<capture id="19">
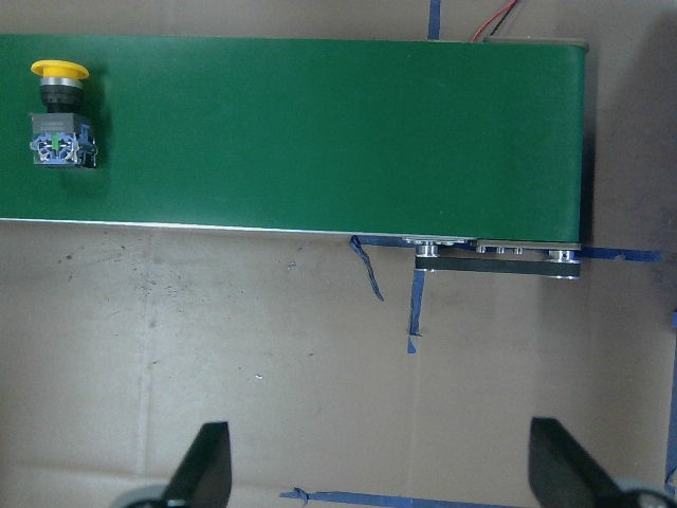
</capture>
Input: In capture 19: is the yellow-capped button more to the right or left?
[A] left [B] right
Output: A
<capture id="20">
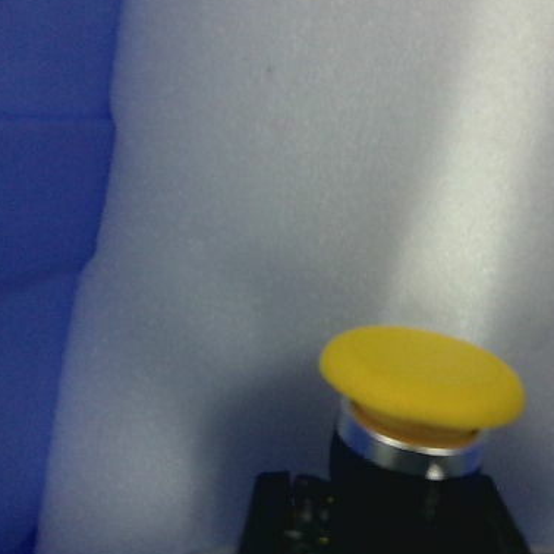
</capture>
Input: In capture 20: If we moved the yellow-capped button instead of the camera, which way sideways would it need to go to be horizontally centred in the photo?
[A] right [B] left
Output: B
